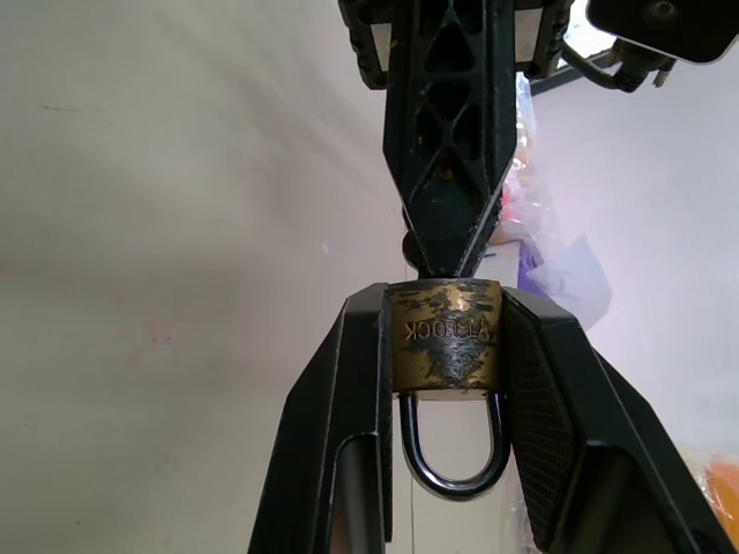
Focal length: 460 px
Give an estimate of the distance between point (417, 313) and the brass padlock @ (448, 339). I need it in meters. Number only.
0.008
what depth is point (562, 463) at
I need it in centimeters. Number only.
6.0
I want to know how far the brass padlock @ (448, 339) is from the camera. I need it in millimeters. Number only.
86
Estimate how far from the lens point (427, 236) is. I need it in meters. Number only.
0.095
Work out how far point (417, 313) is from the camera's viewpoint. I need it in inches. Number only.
3.5
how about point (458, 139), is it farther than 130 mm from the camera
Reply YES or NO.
NO
